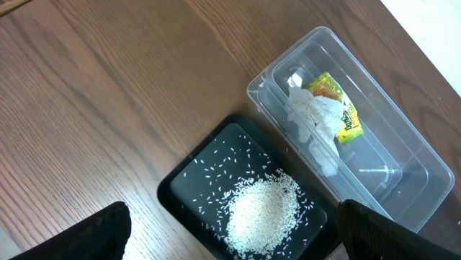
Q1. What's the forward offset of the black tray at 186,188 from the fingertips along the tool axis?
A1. Something like 23.8 centimeters.

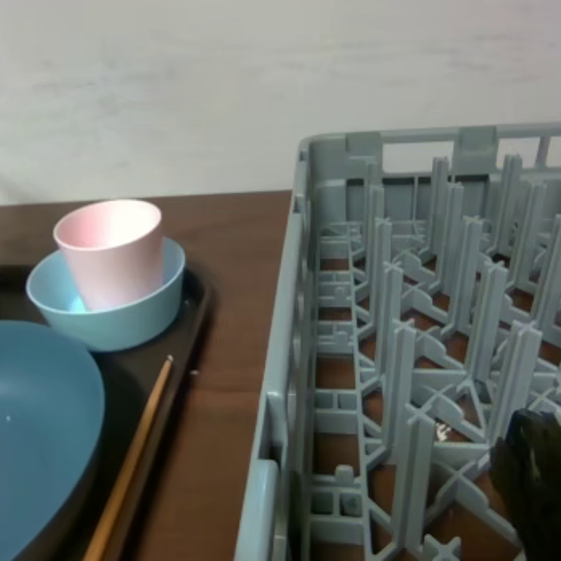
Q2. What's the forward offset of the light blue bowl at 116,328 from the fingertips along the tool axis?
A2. Something like 23.9 centimeters.

